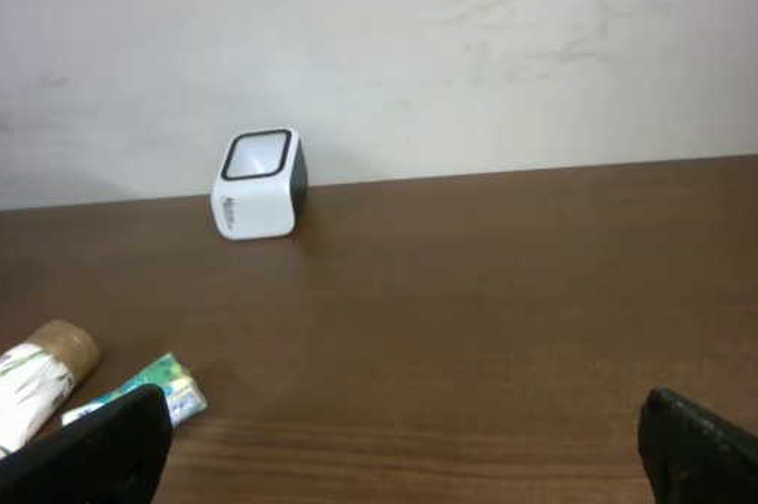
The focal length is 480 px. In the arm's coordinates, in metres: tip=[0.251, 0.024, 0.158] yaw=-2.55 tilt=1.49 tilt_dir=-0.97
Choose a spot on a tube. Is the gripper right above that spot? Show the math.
Tube: at (6, 393)
Where the gripper would land: below the picture
Error right in the picture ≈ -0.275 m
Error up in the picture ≈ 0.152 m
Picture right, in the arm's axes = (cos(yaw), sin(yaw)) = (cos(-2.55), sin(-2.55)) = (-0.830, -0.558)
Picture up, in the arm's axes = (-sin(yaw), cos(yaw)) = (0.558, -0.830)
Move = error right * picture right + error up * picture up = -0.275 * (-0.830, -0.558) + 0.152 * (0.558, -0.830) = (0.313, 0.027) m
New position = tip + move = (0.251, 0.024) + (0.313, 0.027) = (0.564, 0.051) m
Distance to move = sqrt(0.313^2 + 0.027^2) = 0.314 m
Lined up (within 0.02 m)? 0.314 >= 0.02, so no
